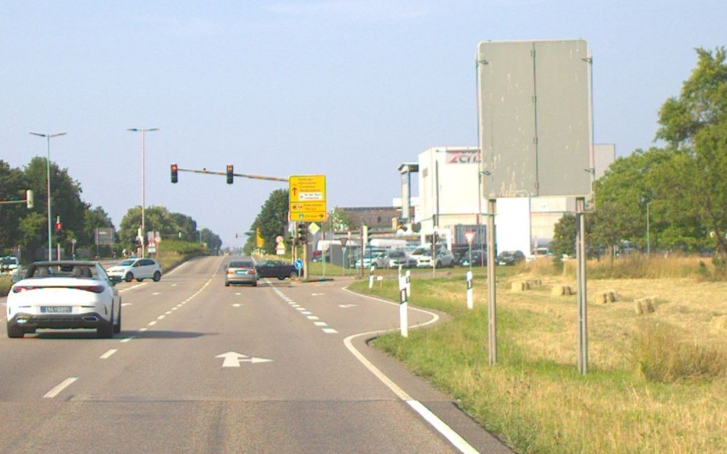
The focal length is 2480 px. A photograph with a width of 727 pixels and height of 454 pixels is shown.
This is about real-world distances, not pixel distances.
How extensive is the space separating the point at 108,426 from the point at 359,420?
7.76 ft

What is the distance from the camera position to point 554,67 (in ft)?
105

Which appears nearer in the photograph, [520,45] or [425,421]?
[425,421]

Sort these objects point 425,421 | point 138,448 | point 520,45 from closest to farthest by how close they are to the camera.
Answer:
point 138,448
point 425,421
point 520,45

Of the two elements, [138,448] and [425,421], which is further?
[425,421]

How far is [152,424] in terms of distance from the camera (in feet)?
70.6

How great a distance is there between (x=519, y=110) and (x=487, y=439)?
1267 cm

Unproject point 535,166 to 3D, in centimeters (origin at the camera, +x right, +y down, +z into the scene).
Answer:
(220, -77, 3194)

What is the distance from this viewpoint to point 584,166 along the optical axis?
3197cm

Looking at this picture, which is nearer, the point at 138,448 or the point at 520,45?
the point at 138,448

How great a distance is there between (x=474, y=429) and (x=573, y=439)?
5.31 ft

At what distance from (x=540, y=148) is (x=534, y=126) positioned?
323 millimetres

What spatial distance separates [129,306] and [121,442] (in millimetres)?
23305

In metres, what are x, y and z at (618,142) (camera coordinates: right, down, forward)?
(3.26, -1.08, 32.01)

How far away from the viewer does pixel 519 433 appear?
2143 cm

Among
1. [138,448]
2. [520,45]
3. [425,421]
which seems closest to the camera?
[138,448]

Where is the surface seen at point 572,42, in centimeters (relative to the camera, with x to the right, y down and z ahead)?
(268, -235, 3200)

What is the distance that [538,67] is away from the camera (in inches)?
1260

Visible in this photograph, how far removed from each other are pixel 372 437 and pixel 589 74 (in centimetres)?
1273

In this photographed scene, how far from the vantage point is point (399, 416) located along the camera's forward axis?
22663 mm

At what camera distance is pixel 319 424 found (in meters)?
21.5

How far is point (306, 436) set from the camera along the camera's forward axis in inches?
795

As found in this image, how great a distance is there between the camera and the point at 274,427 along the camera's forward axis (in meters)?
21.1
